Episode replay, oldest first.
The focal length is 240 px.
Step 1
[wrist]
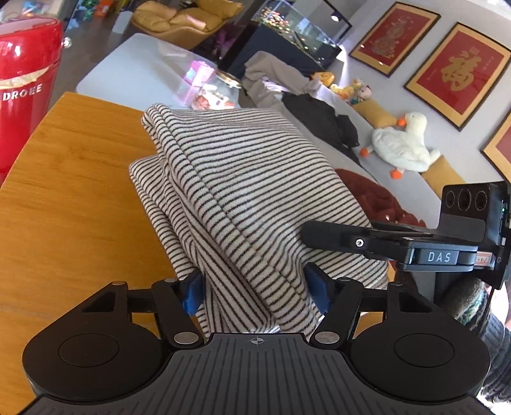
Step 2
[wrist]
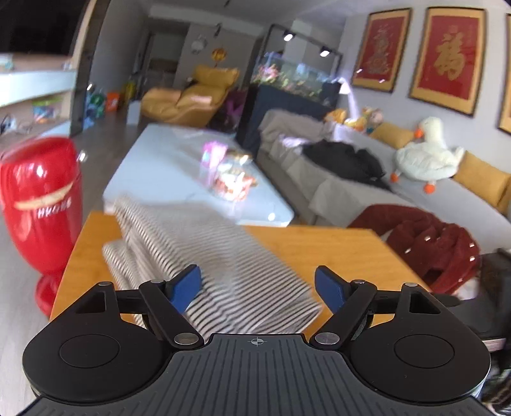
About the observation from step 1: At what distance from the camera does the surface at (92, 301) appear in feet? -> 0.2 feet
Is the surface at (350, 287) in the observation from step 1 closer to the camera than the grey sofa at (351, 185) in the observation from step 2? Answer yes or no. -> yes
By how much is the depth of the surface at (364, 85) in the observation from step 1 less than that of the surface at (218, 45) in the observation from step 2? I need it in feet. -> 9.5 feet
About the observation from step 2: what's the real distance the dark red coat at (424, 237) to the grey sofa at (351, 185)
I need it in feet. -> 2.0 feet
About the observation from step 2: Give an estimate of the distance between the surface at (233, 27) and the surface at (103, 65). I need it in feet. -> 11.0 feet
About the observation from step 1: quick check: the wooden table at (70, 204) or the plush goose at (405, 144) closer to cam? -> the wooden table
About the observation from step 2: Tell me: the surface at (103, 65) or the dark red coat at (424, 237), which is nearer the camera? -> the dark red coat at (424, 237)
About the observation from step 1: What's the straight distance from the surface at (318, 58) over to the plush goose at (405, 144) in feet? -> 5.3 feet
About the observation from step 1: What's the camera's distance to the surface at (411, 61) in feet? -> 5.0 feet
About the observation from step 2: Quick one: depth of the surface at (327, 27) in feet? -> 9.4 feet
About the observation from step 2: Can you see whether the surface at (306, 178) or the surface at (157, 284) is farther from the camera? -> the surface at (306, 178)
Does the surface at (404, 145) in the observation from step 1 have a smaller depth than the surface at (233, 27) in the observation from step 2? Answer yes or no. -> yes
